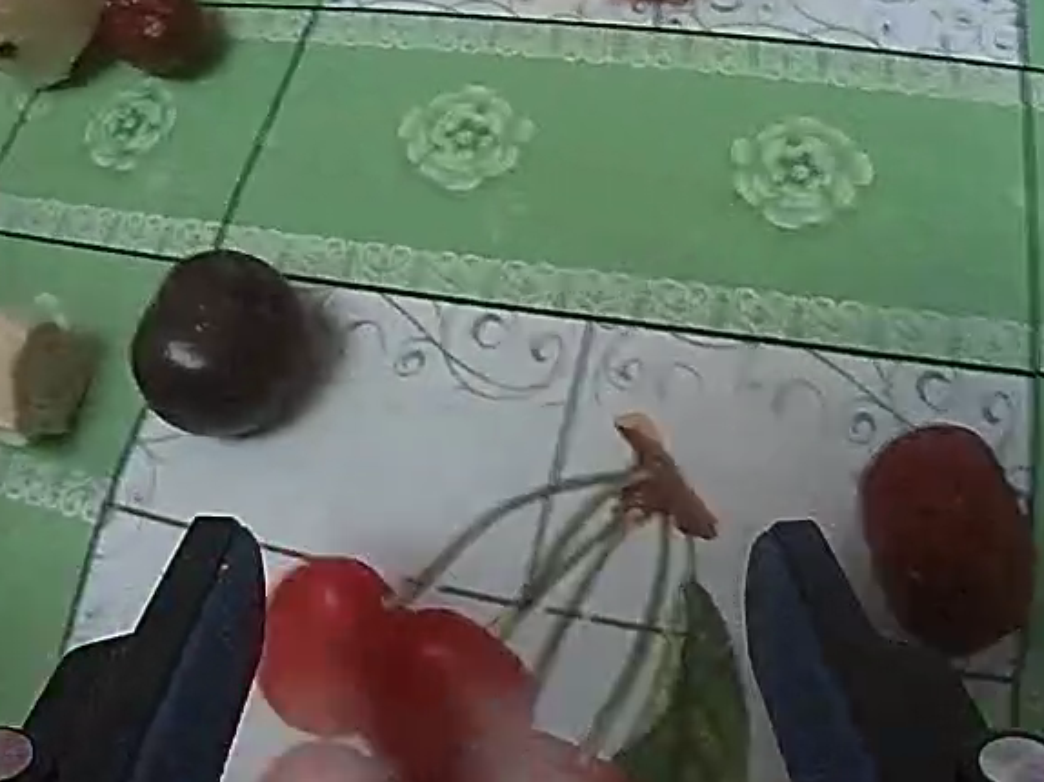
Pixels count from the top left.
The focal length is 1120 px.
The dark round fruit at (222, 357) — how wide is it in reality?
~0.026 m.
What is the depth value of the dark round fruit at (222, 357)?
~0.155 m.
